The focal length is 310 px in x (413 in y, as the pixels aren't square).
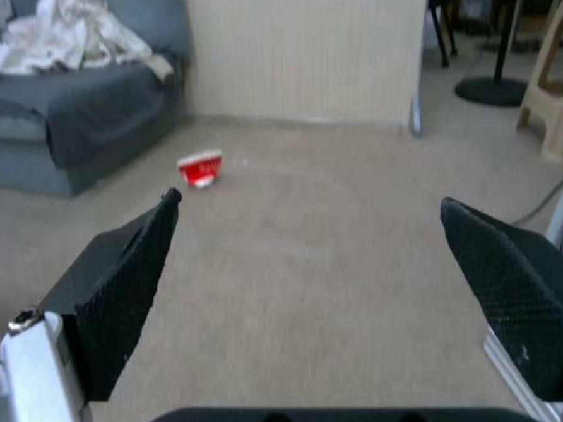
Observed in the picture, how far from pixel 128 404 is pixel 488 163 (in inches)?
48.72

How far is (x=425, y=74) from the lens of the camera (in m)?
2.08

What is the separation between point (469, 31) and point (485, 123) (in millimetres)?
2309

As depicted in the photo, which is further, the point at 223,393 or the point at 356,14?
the point at 356,14

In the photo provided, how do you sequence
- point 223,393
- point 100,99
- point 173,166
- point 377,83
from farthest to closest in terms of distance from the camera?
1. point 377,83
2. point 173,166
3. point 100,99
4. point 223,393

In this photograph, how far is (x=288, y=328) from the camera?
2.069 feet

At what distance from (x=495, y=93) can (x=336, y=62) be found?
2.968 feet

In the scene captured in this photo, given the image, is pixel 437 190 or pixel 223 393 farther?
pixel 437 190

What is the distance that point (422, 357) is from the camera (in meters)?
0.56

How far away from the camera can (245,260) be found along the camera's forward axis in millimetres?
803

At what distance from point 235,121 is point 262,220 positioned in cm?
77.3

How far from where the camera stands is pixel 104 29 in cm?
130.7

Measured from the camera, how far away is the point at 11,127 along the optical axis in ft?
3.38

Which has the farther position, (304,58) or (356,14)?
(304,58)

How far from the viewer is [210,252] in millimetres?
841

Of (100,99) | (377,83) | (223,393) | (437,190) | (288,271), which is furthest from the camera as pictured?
(377,83)

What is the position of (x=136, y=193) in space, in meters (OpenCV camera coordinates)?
(-0.525, -0.047, 1.120)

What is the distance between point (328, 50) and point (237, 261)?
92.6cm

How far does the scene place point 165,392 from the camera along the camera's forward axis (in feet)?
1.79

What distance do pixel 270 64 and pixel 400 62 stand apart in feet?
1.94

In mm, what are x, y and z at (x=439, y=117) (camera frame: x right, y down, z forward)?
(767, -340, 1473)

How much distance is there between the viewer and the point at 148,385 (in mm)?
560

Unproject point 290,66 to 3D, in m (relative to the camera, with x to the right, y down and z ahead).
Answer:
(0.040, -0.513, 1.460)
